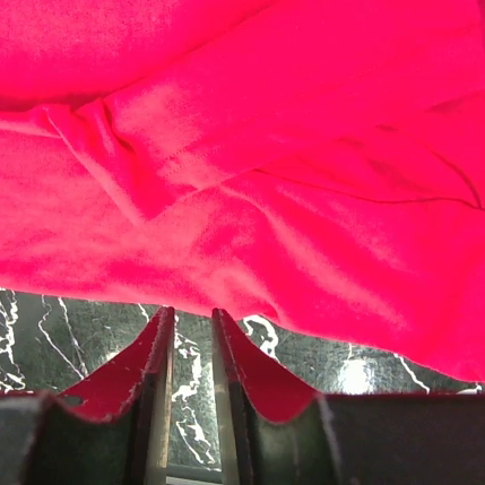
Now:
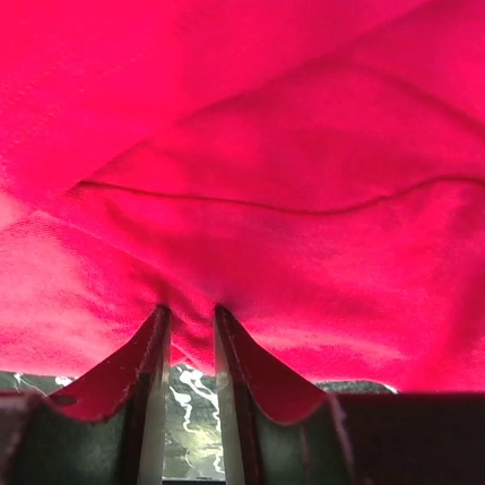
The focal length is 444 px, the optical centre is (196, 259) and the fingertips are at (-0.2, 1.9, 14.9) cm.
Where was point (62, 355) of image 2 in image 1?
[191, 291]
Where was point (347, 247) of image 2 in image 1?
[386, 227]
